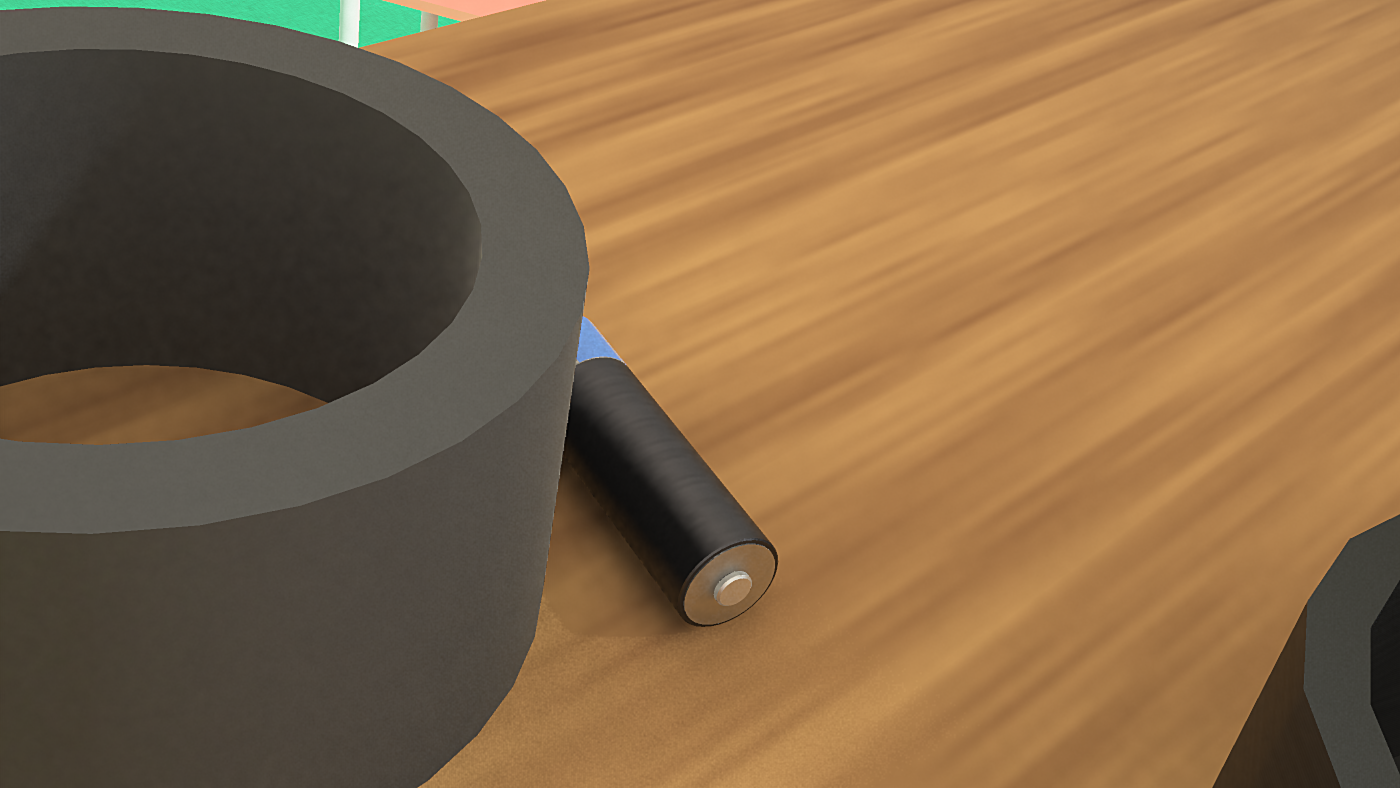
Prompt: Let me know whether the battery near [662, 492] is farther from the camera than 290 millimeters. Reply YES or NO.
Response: NO.

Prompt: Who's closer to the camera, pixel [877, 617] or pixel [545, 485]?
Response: Pixel [545, 485].

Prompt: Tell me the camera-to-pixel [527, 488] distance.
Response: 179 millimeters.

